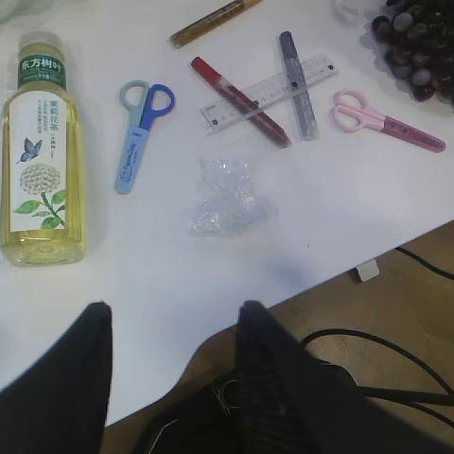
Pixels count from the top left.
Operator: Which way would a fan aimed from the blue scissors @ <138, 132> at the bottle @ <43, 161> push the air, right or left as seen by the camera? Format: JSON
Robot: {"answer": "left"}
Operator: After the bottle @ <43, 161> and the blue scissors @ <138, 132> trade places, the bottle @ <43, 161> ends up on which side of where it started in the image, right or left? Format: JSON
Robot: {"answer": "right"}
